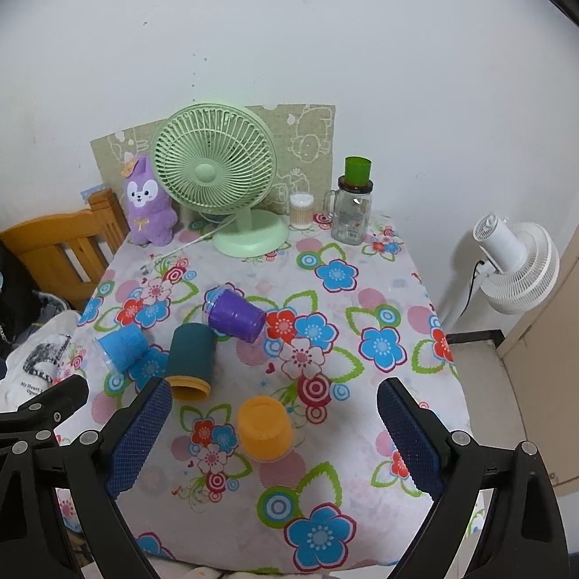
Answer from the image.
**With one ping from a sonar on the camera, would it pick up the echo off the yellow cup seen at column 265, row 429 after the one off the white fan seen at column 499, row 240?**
no

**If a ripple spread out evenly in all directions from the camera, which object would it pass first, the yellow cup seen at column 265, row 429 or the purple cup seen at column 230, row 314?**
the yellow cup

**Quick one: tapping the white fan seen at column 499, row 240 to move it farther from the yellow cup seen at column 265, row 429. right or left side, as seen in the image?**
left

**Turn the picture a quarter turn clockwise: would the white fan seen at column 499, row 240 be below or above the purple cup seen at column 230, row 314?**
below

